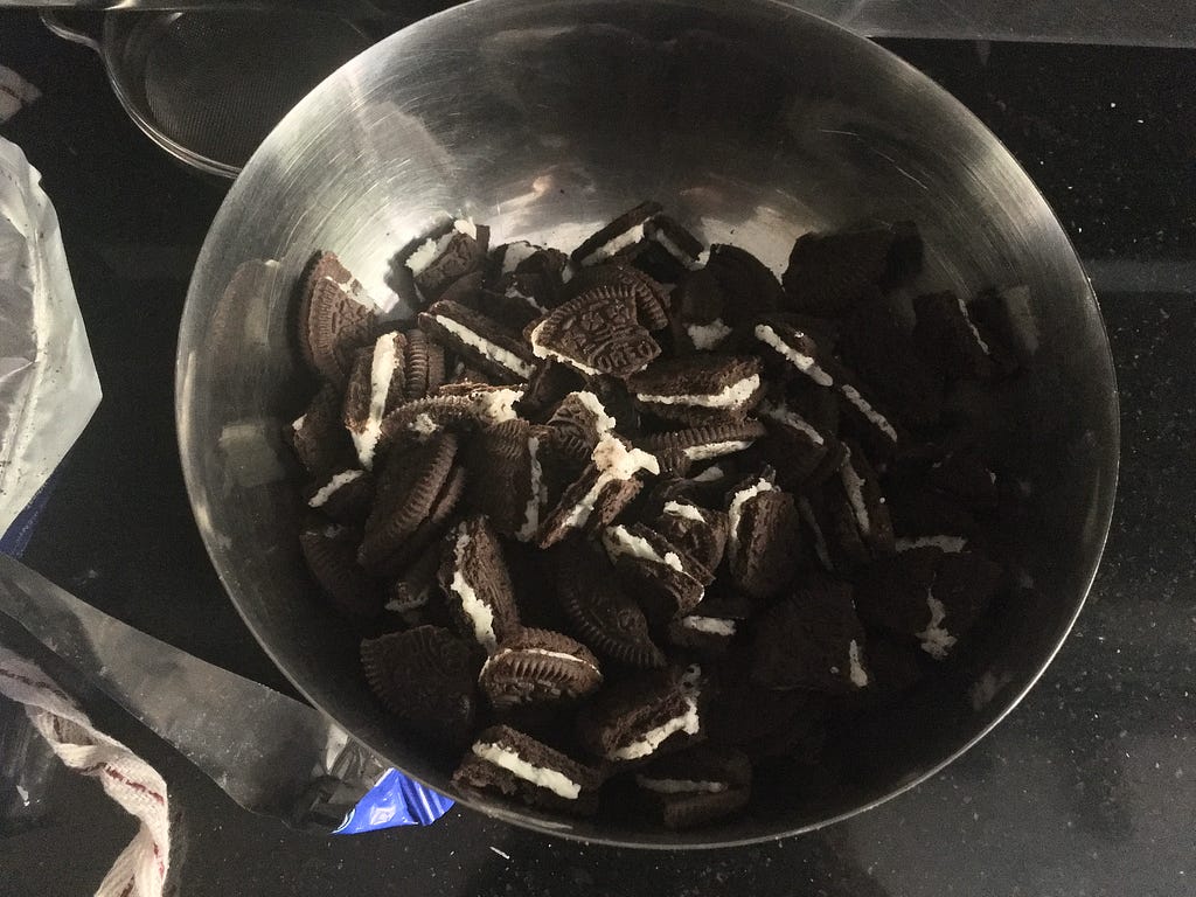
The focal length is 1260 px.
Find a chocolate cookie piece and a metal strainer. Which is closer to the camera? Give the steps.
Chocolate cookie piece: at (528, 773), depth ≈ 33.8 cm
Metal strainer: at (215, 72), depth ≈ 47.2 cm
Depths: 33.8 < 47.2
Answer: chocolate cookie piece
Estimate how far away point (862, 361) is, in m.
0.400
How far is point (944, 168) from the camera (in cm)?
39.0
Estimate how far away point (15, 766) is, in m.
0.400
